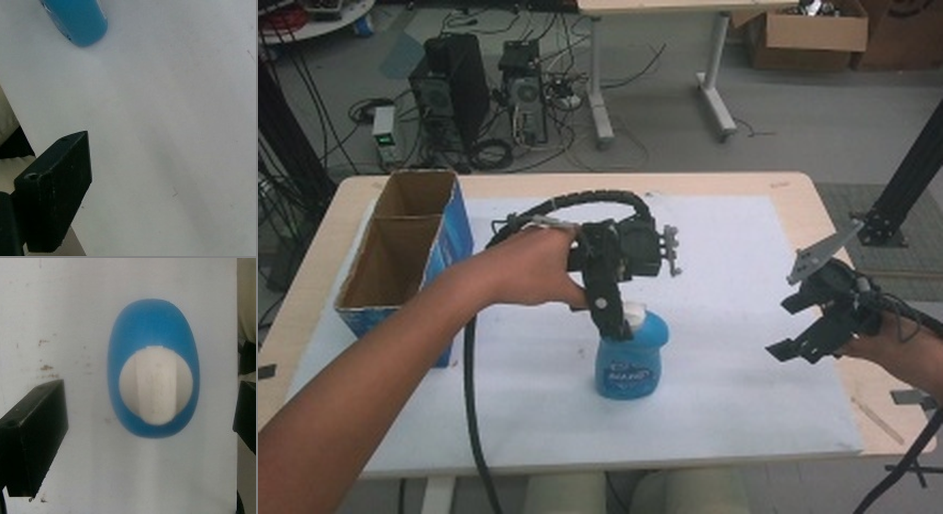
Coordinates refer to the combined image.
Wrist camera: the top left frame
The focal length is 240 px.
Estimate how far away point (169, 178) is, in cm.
22.7
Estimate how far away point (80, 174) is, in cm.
8.9
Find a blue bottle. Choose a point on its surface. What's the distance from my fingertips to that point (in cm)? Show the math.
Where the fingertips would meet: pixel (174, 145), depth ≈ 11.2 cm
Blue bottle: pixel (76, 20), depth ≈ 20.5 cm
Forward = object depth − fingertip depth = 20.5 − 11.2 = 9.3 cm
Right of the fingertips ≈ -7.7 cm
Down from the fingertips ≈ -10.2 cm
Distance = √(forward² + right² + down²) = √(9.3² + (-7.7)² + (-10.2)²) = 15.8 cm
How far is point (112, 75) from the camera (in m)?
0.244
